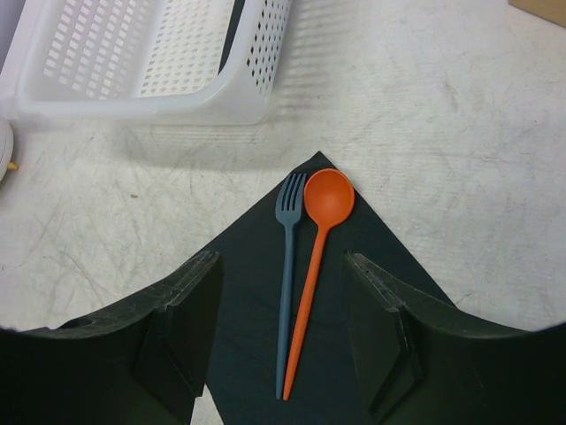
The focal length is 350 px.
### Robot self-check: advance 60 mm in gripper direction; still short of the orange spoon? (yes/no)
Yes

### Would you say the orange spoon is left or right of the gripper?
Right

